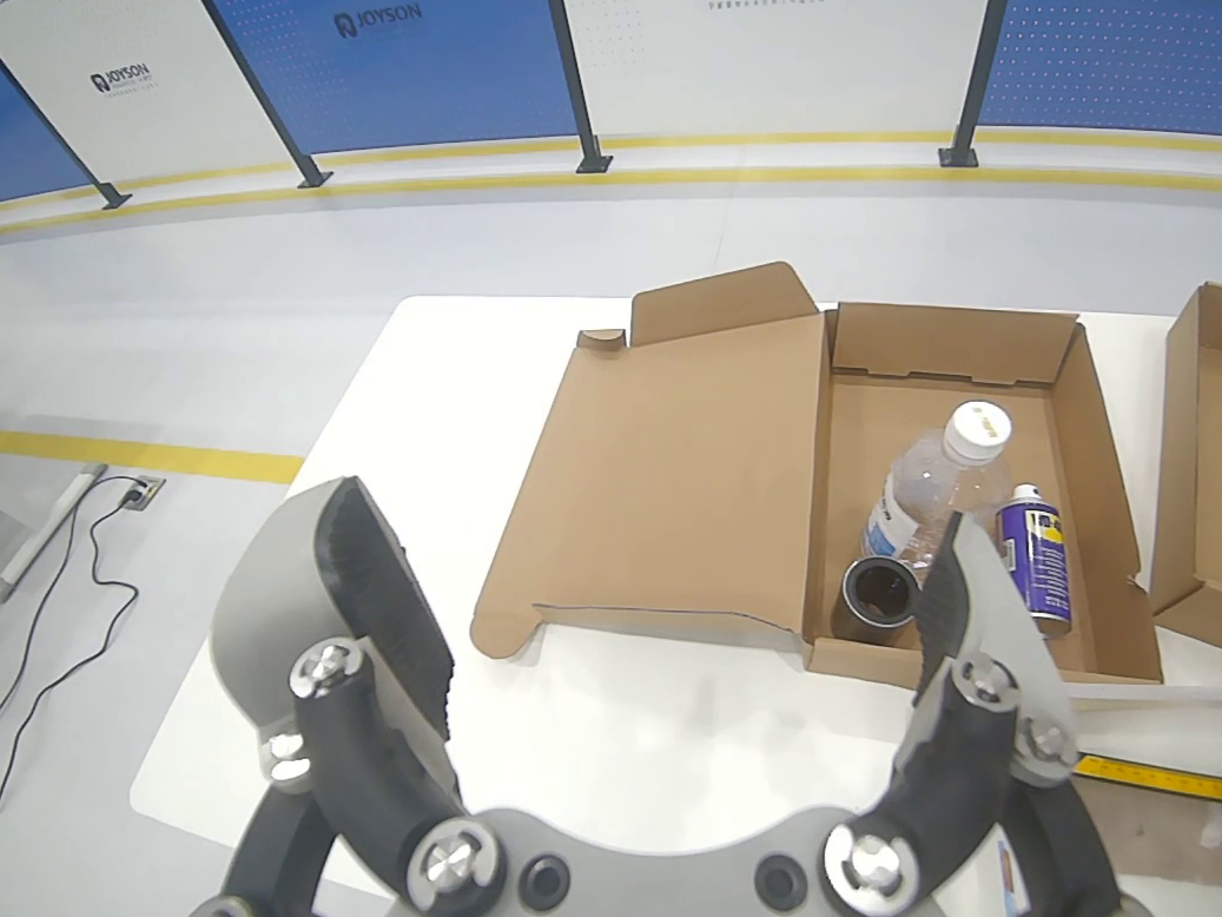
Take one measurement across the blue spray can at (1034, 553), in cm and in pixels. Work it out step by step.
Actual size ≈ 11.7 cm
Edges: (1022, 484), (1050, 637)
Size in the image = √((1050 − 1022)² + (637 − 484)²) = 156 px
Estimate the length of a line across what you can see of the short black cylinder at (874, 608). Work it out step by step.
Actual size ≈ 5.7 cm
Edges: (867, 642), (886, 557)
Size in the image = √((886 − 867)² + (642 − 557)²) = 87 px
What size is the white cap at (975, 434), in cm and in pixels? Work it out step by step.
Actual size ≈ 3.6 cm
Edges: (960, 462), (993, 404)
Size in the image = √((993 − 960)² + (462 − 404)²) = 67 px
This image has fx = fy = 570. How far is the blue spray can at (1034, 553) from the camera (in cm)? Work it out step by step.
Distance from the camera = focal length × actual size ÷ size in the image = 570 × 11.7 ÷ 156 = 42.8 cm
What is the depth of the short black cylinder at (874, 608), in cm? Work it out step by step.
Distance from the camera = focal length × actual size ÷ size in the image = 570 × 5.7 ÷ 87 = 37.3 cm
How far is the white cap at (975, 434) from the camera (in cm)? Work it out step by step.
Distance from the camera = focal length × actual size ÷ size in the image = 570 × 3.6 ÷ 67 = 30.6 cm
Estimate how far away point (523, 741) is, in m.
0.415
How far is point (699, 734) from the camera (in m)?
0.403
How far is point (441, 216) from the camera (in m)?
2.354
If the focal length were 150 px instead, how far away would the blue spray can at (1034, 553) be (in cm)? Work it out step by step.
Distance from the camera = focal length × actual size ÷ size in the image = 150 × 11.7 ÷ 156 = 11.2 cm
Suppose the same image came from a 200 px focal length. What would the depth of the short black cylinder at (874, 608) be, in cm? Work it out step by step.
Distance from the camera = focal length × actual size ÷ size in the image = 200 × 5.7 ÷ 87 = 13.1 cm
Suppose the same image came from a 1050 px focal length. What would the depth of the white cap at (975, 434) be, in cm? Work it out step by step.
Distance from the camera = focal length × actual size ÷ size in the image = 1050 × 3.6 ÷ 67 = 56.4 cm
